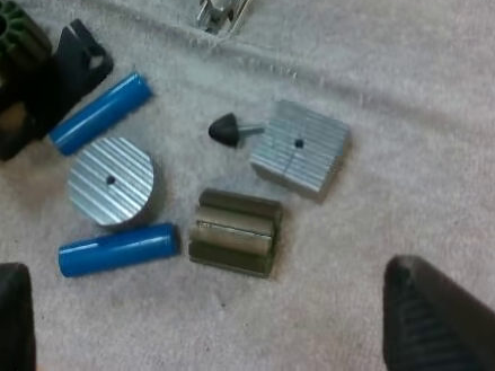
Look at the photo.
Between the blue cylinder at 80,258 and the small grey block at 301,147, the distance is 5 inches.
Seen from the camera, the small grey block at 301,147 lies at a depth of 14 inches.
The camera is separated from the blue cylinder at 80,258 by 15 inches.
